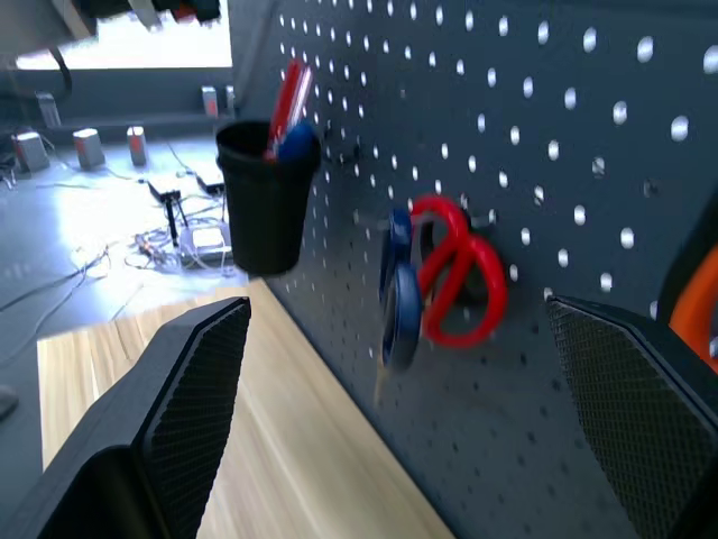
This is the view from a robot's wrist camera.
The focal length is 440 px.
the point at (368, 489) camera distance - 406 millimetres
the point at (549, 275) compared to the point at (282, 330), nearer - the point at (549, 275)
estimated depth of the point at (564, 321) - 99 millimetres
closer: the point at (58, 414) or the point at (215, 439) - the point at (215, 439)
estimated depth of the point at (622, 460) - 77 millimetres
